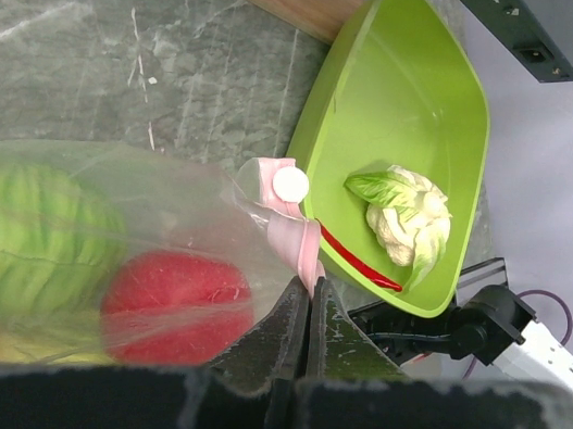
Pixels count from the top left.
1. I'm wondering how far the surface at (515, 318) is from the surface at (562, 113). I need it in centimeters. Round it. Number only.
39
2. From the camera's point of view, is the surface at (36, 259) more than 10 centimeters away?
Yes
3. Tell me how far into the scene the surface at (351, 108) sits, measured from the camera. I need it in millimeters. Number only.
574
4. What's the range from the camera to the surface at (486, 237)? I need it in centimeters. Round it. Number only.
79
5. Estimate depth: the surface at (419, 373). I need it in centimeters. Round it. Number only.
63
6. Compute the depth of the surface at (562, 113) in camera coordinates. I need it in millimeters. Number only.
707
